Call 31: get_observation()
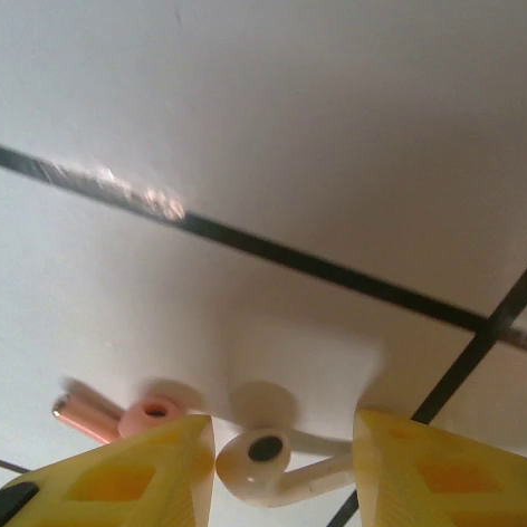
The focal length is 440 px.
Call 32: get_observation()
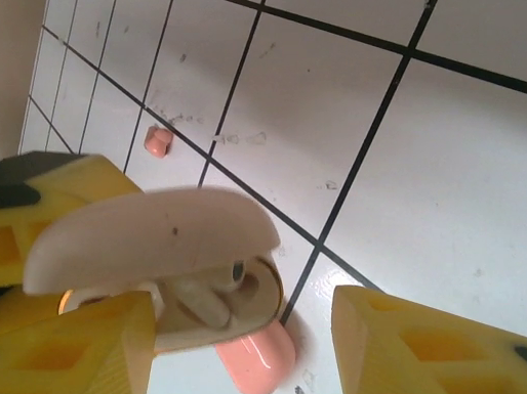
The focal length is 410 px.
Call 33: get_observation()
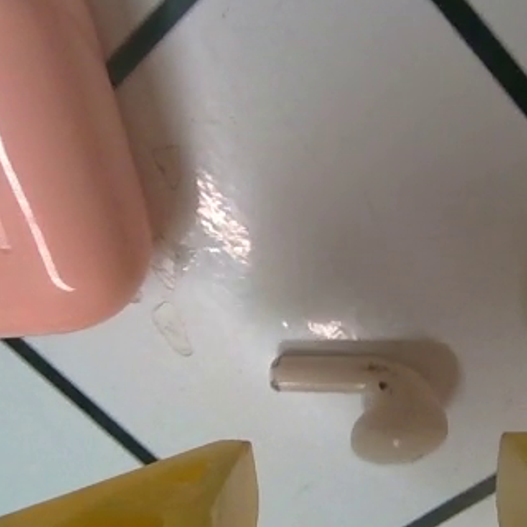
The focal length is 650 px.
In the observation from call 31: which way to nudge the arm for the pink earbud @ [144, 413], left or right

Left

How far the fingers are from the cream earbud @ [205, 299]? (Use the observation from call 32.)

9 mm

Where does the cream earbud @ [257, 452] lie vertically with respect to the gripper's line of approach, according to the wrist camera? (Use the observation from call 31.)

Down: 3 mm

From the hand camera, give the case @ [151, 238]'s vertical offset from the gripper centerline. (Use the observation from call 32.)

Up: 26 mm

